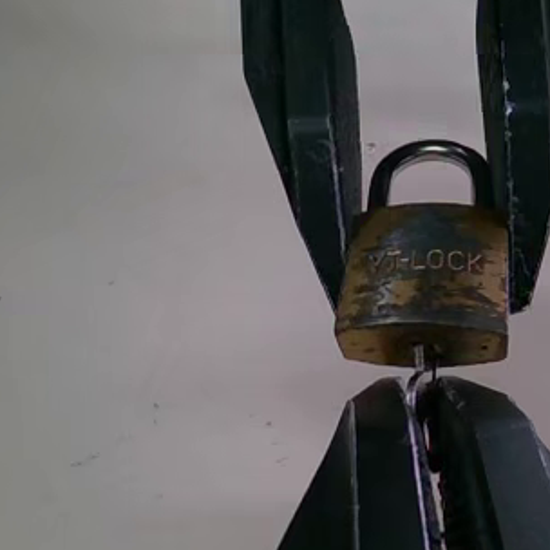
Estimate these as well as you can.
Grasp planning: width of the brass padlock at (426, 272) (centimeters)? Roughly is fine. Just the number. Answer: 2
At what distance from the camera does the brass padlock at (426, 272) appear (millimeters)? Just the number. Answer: 96
